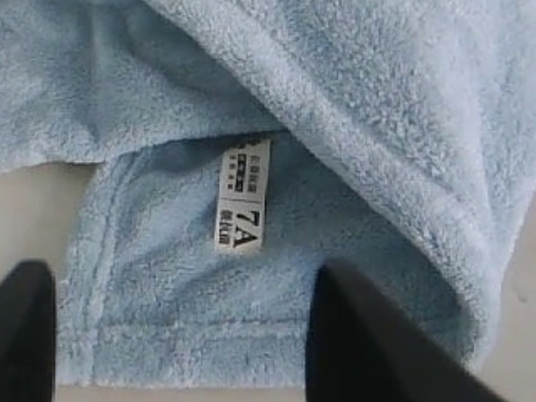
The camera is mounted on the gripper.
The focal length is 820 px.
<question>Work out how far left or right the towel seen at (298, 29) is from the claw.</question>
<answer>4.8 cm to the right</answer>
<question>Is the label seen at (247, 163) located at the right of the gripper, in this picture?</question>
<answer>Yes</answer>
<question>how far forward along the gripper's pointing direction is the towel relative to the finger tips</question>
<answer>22.7 cm</answer>
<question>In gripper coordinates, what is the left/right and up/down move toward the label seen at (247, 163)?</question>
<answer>2.8 cm to the right; 8.1 cm down</answer>
